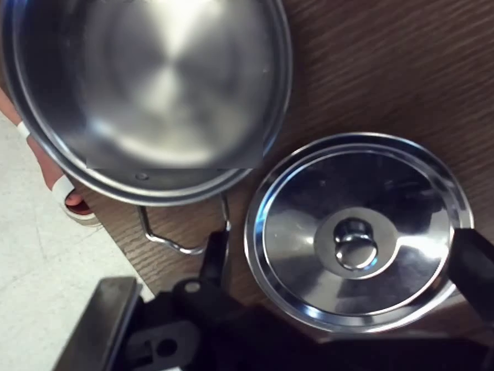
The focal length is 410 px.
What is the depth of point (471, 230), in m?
0.146
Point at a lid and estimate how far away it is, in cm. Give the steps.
Position in the image: (358, 208)
Edge pixels: (326, 330), (385, 135)
Size in pixels = sqrt((385 - 326)**2 + (330 - 135)**2) = 204 px
Physical size ~ 9.1 cm
Distance from the camera = focal length * physical size / size in pixels = 410 * 9.1 / 204 = 18.3 cm
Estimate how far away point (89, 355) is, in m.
0.085
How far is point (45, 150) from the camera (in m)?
0.154
